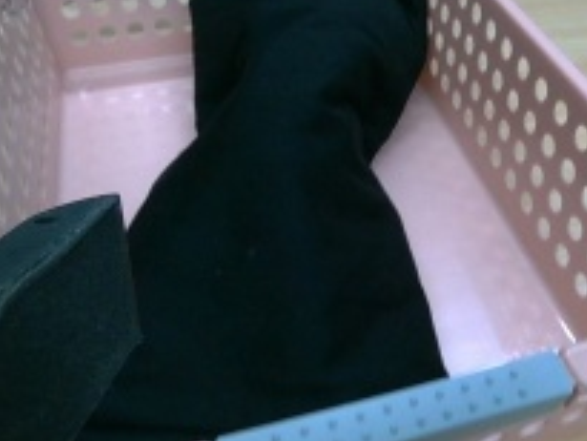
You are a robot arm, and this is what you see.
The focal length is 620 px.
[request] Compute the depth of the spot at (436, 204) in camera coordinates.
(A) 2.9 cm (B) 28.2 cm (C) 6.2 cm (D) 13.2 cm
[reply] (B)
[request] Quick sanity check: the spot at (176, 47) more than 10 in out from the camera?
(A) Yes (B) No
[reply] (A)
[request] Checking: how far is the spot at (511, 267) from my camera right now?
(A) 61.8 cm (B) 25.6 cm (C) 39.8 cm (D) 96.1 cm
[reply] (B)
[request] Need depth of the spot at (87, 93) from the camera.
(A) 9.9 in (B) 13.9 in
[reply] (B)
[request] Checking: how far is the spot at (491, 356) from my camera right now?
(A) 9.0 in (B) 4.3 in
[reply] (A)
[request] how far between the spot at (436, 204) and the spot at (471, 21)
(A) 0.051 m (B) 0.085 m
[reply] (B)
